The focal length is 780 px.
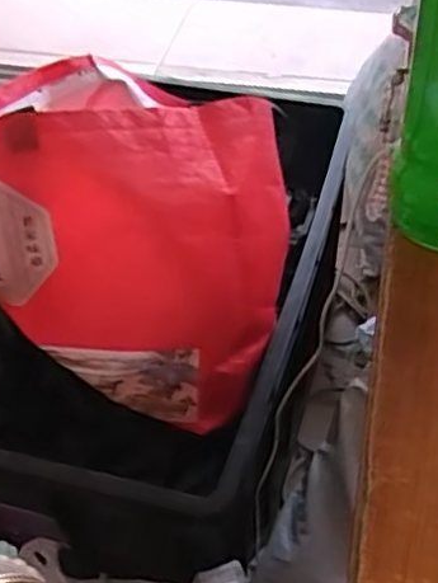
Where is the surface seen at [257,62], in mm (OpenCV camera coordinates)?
(91, -529, 1849)

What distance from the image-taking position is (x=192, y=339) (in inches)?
26.43

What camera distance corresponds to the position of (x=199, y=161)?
0.662 metres

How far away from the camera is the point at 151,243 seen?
63.4cm

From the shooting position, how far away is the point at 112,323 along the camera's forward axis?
2.169 feet

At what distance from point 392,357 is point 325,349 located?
77.5 cm

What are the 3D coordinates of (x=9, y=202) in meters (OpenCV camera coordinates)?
(-0.157, -0.066, 0.600)

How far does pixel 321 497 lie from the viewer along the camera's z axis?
80.8 centimetres

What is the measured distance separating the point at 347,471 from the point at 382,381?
1.624ft

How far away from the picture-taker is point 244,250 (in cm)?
67.8

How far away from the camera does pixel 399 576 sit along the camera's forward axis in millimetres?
267

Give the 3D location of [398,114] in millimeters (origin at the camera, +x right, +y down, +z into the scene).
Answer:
(117, -114, 509)

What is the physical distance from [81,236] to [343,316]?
60.4 centimetres

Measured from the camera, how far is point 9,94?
66.4cm

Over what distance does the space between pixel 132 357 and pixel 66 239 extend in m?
0.120

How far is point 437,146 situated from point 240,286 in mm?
354

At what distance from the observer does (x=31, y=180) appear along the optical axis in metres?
0.594

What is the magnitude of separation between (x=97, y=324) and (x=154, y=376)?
7.0 centimetres
